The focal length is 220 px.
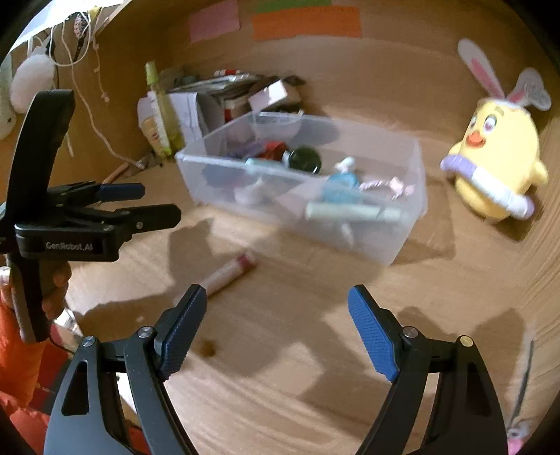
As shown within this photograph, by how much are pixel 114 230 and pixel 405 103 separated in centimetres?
42.2

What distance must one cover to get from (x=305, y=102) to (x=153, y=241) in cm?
36.2

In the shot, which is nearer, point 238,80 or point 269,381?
point 269,381

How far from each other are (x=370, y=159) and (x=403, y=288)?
0.614 ft

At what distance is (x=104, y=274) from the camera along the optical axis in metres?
0.20

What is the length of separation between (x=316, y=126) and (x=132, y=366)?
1.046 feet

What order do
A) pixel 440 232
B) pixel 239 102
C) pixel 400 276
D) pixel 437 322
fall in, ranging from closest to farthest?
pixel 437 322
pixel 400 276
pixel 440 232
pixel 239 102

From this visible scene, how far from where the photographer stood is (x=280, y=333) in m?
0.15

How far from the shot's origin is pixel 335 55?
0.27 meters

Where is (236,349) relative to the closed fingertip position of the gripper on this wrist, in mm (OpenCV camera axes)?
(-32, 53, 18)

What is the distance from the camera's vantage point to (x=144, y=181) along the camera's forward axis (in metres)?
0.36

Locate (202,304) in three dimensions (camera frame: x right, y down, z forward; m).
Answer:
(-0.037, 0.036, 0.100)

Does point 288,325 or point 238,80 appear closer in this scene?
point 288,325

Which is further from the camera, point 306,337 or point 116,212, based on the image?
point 306,337

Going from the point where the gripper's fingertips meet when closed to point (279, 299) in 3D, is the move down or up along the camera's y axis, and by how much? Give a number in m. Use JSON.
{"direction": "down", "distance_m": 0.020}

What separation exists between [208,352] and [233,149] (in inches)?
10.56

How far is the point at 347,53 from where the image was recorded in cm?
25.9

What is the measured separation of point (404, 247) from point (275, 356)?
16.5cm

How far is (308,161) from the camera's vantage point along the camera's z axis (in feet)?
0.80

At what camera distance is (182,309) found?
0.273 ft

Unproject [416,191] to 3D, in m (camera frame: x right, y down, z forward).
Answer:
(0.120, -0.035, 0.155)

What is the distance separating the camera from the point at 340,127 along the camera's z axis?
262 mm

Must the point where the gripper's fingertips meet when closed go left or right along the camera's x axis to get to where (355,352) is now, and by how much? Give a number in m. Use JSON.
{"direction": "right", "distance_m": 0.058}

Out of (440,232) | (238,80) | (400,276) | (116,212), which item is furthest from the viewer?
(238,80)

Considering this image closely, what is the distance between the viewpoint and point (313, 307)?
16.7 centimetres

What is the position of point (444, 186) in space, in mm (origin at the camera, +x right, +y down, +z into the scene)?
(269, -74, 263)

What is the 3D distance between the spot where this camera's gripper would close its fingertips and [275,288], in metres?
0.06
